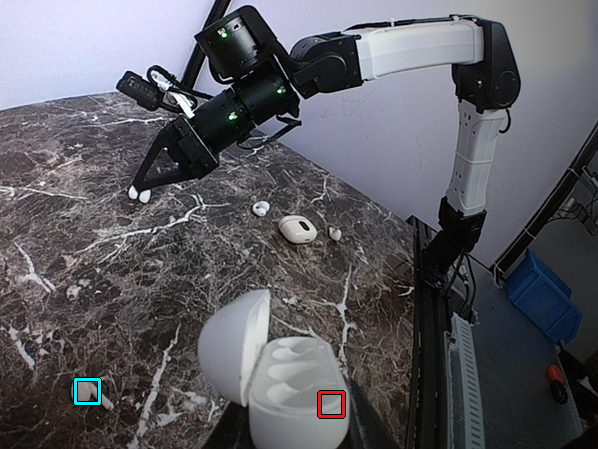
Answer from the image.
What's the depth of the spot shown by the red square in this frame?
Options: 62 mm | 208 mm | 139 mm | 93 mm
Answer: 62 mm
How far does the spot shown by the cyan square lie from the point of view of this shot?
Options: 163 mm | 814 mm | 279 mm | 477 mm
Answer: 163 mm
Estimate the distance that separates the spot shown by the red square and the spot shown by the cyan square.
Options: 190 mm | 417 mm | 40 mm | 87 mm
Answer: 190 mm
